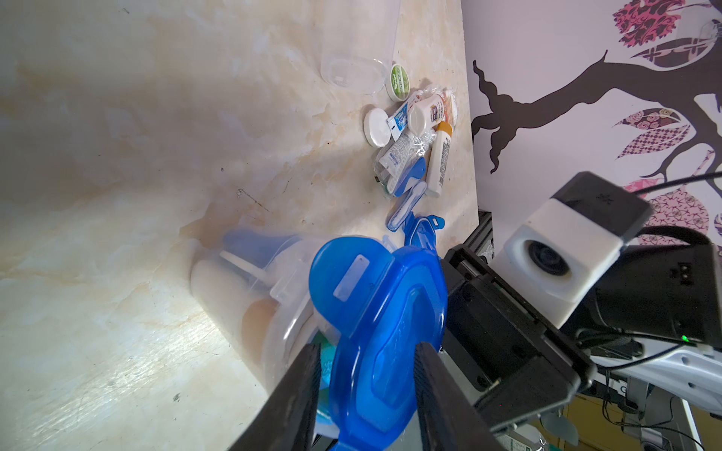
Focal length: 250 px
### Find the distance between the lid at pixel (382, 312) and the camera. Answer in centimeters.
9.4 centimeters

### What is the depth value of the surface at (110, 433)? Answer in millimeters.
156 millimeters

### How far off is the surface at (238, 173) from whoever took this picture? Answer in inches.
8.0 inches

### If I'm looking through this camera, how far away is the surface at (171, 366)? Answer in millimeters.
177 millimeters

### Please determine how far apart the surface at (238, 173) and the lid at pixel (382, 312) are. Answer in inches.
6.6 inches

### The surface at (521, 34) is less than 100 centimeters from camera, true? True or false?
True

